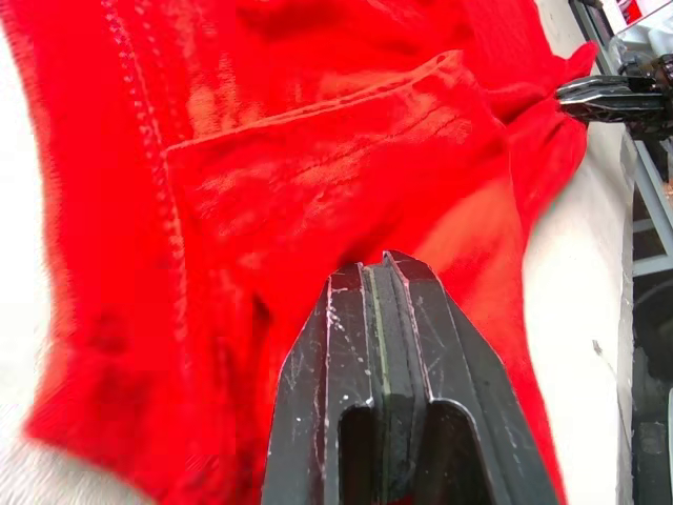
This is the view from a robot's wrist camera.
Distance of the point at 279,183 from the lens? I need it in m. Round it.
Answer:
0.09
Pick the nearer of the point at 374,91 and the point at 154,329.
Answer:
point at 154,329
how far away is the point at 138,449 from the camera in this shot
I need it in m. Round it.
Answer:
0.07
